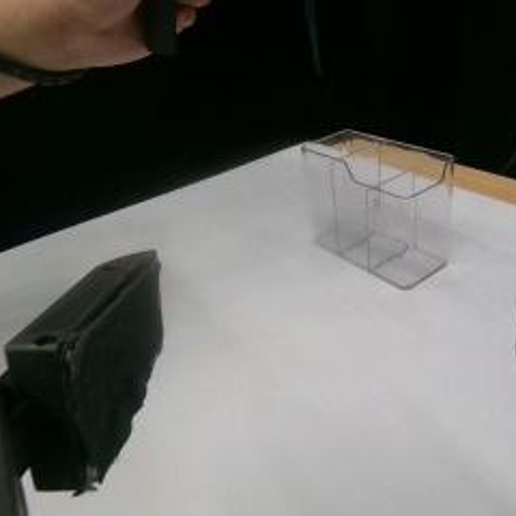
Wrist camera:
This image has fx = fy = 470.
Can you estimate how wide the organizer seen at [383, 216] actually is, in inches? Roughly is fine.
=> 5 in
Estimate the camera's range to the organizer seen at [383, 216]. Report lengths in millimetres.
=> 374 mm
